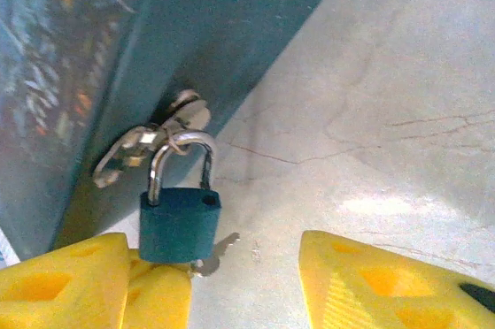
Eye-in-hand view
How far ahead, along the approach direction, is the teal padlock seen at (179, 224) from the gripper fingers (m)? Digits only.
0.008
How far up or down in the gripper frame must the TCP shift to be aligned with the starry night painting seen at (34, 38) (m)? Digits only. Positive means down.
-0.055
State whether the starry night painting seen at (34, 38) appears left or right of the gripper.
left
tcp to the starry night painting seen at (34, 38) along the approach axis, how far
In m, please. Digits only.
0.006
